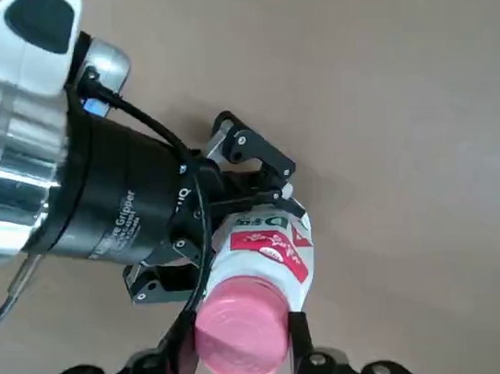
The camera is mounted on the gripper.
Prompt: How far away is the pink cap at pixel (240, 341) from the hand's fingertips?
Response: About 0.6 inches straight-line.

